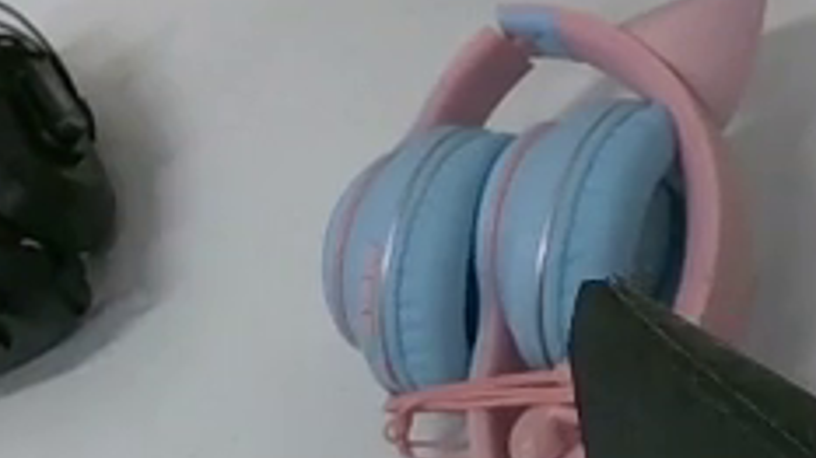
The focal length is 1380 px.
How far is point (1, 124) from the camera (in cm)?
56.3
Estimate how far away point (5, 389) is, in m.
0.585
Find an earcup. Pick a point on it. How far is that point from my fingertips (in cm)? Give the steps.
Where the fingertips would meet: pixel (172, 313), depth ≈ 14.9 cm
Earcup: pixel (400, 232), depth ≈ 41.3 cm
Ahead = object depth - fingertip depth = 41.3 - 14.9 = 26.4 cm
Right of the fingertips ≈ 5.8 cm
Down from the fingertips ≈ 1.0 cm
Total distance = sqrt(ahead^2 + right^2 + down^2) = sqrt(26.4^2 + 5.8^2 + 1.0^2) = 27.0 cm
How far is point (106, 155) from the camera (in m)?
0.620
